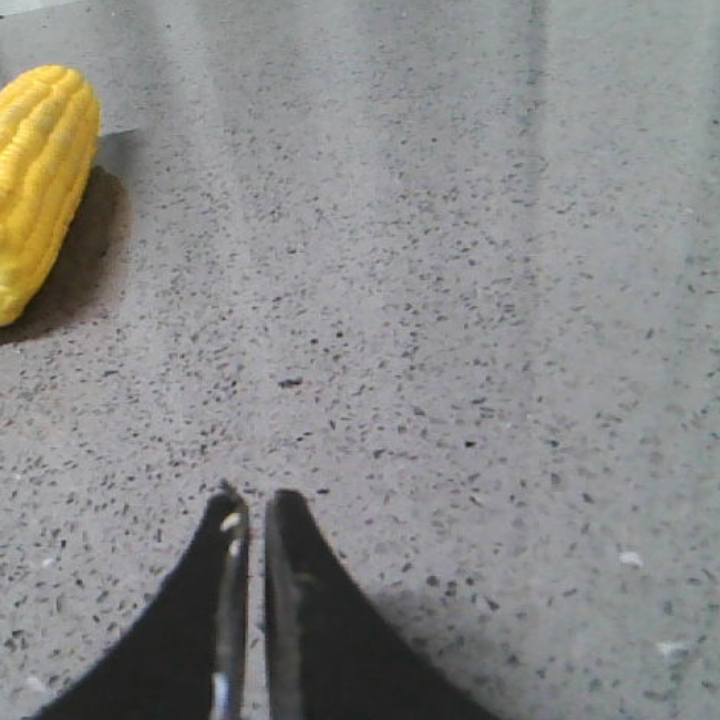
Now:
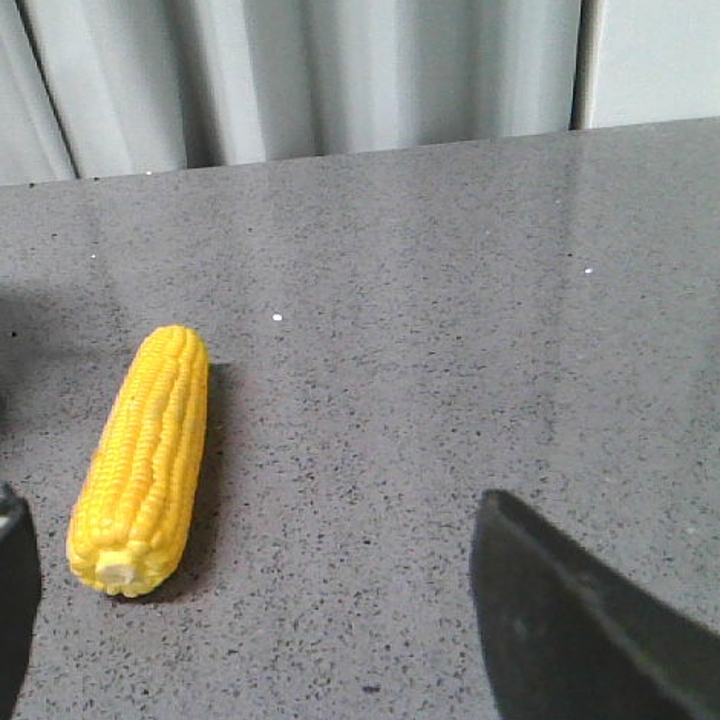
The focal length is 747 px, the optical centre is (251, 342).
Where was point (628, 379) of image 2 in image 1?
[619, 69]
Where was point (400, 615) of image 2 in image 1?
[332, 309]
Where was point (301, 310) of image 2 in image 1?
[223, 76]
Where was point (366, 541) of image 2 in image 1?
[291, 251]
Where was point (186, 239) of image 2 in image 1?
[95, 44]
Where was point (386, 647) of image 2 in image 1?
[312, 341]
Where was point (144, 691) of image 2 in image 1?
out of view
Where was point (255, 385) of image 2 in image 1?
[162, 142]
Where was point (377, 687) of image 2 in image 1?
[298, 380]
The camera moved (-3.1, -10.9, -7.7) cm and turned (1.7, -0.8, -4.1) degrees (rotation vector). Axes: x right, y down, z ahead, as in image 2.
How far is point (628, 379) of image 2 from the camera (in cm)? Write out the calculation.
Same point in image 1: (619, 69)
Lens distortion: small
Without the rotation = (619, 69) rotated by (-1.7, 0.8, 4.1) degrees = (646, 119)
Disparity in y = 119 - 379 = -260 px
Pixels from centre = 119 - 342 = -223 px
Depth = (focal length · move down - pixels from centre · move ahead) / disparity = (747 · (-10.9) - (-223) · (-7.7)) / (-260) = (-8142.3 - 1717.1) / (-260) = -9859.4 / (-260) = 37.9 cm
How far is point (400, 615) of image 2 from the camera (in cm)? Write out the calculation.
Same point in image 1: (332, 309)
Lens distortion: small
Without the rotation = (332, 309) rotated by (-1.7, 0.8, 4.1) degrees = (344, 337)
Disparity in y = 337 - 615 = -278 px
Pixels from centre = 337 - 342 = -5 px
Depth = (focal length · move down - pixels from centre · move ahead) / disparity = (747 · (-10.9) - (-5) · (-7.7)) / (-278) = (-8142.3 - 38.5) / (-278) = -8180.8 / (-278) = 29.4 cm
